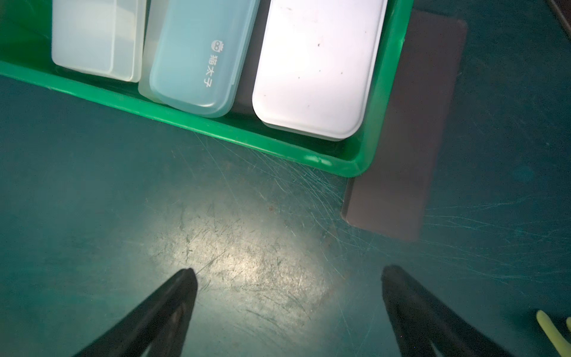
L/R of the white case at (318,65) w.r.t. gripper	right
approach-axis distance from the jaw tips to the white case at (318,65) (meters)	0.113
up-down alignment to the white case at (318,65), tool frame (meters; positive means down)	-0.087
